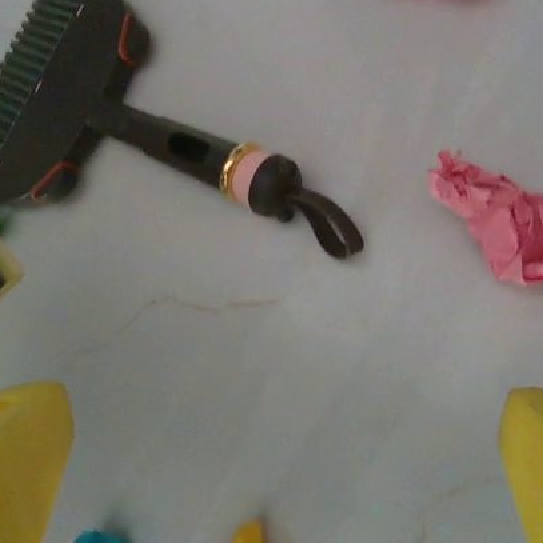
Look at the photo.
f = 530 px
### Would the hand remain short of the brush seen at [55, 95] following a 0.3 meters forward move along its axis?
no

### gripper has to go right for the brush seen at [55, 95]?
no

